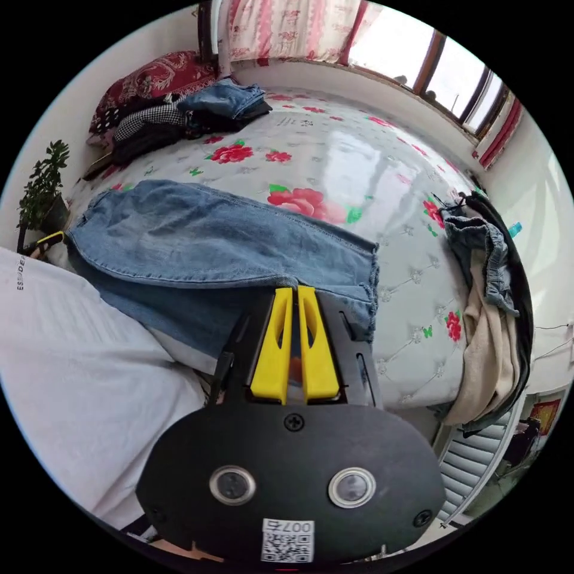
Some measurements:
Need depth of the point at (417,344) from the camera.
Approx. 39.4 centimeters
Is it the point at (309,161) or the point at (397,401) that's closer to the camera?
The point at (397,401)
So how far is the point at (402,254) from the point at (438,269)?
Approx. 19.1 centimeters
